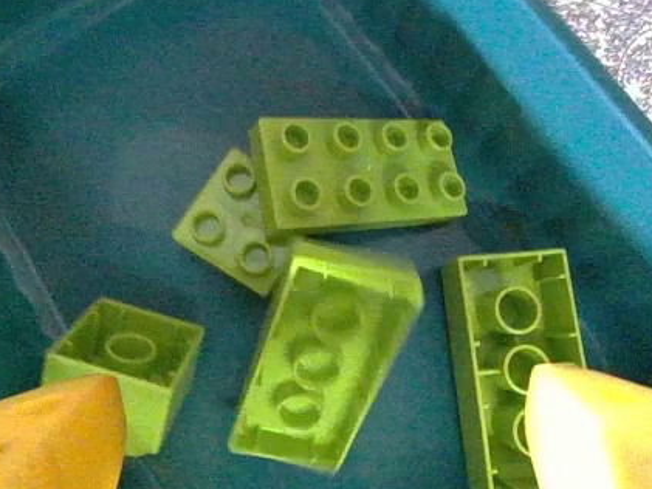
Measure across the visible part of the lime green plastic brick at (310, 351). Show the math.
True span ≈ 3.1 cm
Opposite edges: (262, 337), (384, 375)
Span in pixels = √((384 - 262)² + (375 - 337)²) = 128 px
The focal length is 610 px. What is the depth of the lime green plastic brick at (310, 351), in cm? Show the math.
Distance from the camera = focal length · true span / span in pixels = 610 · 3.1 / 128 = 14.8 cm
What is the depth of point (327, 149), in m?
0.167
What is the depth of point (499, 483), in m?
0.156
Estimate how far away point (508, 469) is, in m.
0.157
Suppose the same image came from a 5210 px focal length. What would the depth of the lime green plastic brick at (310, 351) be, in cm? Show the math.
Distance from the camera = focal length · true span / span in pixels = 5210 · 3.1 / 128 = 126.2 cm
